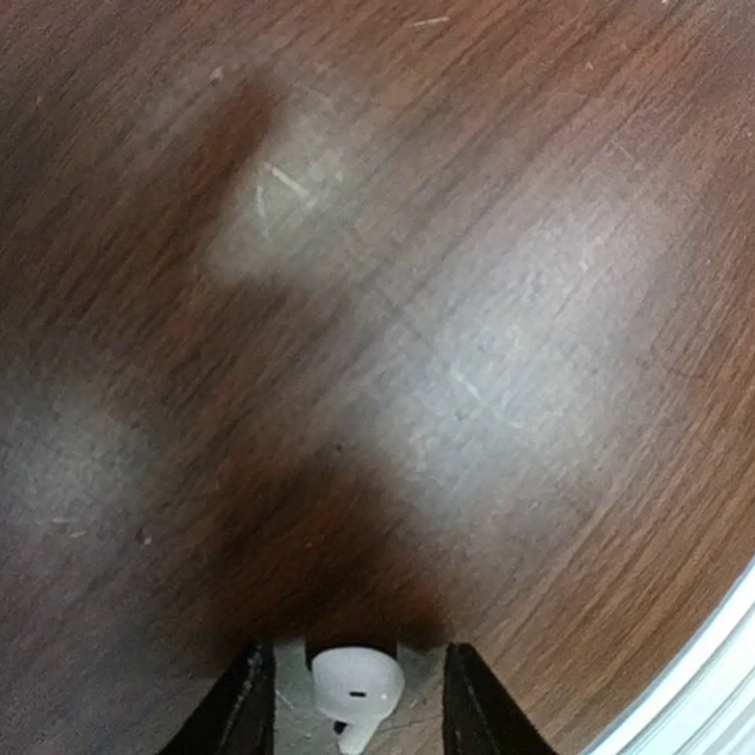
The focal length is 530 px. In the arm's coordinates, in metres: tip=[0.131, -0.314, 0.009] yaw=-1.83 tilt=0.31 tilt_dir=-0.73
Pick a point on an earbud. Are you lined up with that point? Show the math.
Earbud: pixel (359, 683)
Where the gripper would land: (358, 667)
Error right in the image ≈ 0.000 m
Error up in the image ≈ 0.000 m
Image right, in the arm's axes = (cos(yaw), sin(yaw)) = (cos(-1.83), sin(-1.83)) = (-0.256, -0.967)
Image up, in the arm's axes = (-sin(yaw), cos(yaw)) = (0.967, -0.256)
Move = error right · image right + error up · image up = 0.000 · (-0.256, -0.967) + 0.000 · (0.967, -0.256) = (0.000, 0.000) m
Goal = tip + move = (0.131, -0.314) + (0.000, 0.000) = (0.131, -0.314) m
Distance to move = √(0.000² + 0.000²) = 0.000 m
Lined up (within 0.02 m)? 0.000 < 0.02, so yes
